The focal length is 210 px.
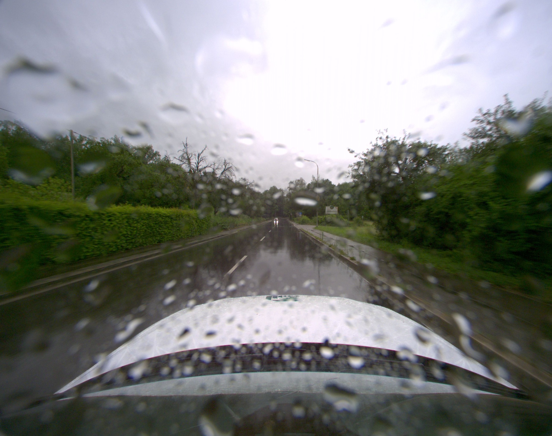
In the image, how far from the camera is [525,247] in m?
4.12

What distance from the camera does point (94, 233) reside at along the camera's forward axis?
773cm

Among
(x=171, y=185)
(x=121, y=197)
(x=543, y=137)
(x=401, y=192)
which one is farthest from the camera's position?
(x=171, y=185)

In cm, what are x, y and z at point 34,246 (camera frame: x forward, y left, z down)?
(595, 707, 84)

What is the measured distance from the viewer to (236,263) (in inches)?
270

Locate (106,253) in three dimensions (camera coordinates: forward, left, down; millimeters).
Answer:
(8417, 7060, 1466)

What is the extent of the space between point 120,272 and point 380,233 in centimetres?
1263

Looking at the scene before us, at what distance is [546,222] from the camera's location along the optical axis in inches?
145

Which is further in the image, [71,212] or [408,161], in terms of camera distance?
[408,161]

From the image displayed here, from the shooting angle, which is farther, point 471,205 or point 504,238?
point 471,205

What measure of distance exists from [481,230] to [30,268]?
1194 cm

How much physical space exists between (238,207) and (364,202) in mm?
26340

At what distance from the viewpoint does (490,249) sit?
5.25 m

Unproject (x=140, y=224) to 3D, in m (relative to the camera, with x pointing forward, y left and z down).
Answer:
(10.31, 6.94, 0.38)

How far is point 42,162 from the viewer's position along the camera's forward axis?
5297 cm

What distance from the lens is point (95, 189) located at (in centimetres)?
2416

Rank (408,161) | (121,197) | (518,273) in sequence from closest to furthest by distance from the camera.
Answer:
(518,273) → (408,161) → (121,197)

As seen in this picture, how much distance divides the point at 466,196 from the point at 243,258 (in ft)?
23.3

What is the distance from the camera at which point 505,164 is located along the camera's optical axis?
14.5ft

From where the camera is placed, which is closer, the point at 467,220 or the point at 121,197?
the point at 467,220

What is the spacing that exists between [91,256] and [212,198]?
1120 inches

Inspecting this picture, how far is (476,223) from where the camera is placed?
5117 millimetres

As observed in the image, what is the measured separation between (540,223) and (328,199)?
61.4 m
